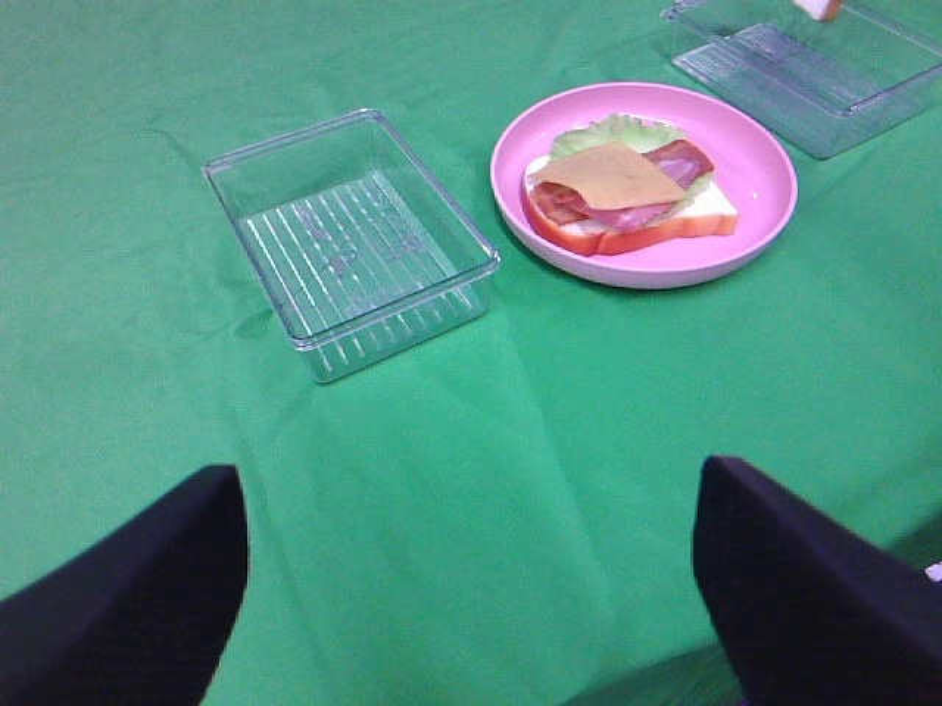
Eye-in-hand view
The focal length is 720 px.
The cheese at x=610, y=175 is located 16.6 in from the end effector's fingertips.
